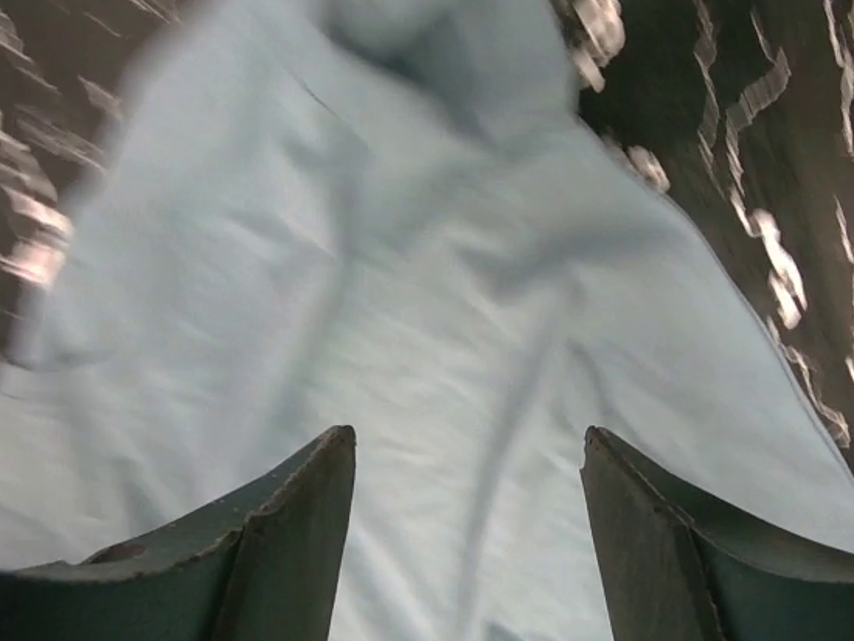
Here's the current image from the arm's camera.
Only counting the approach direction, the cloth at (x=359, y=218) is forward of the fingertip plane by 18.6 centimetres.
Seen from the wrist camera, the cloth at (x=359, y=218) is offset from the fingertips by 5.8 centimetres left.
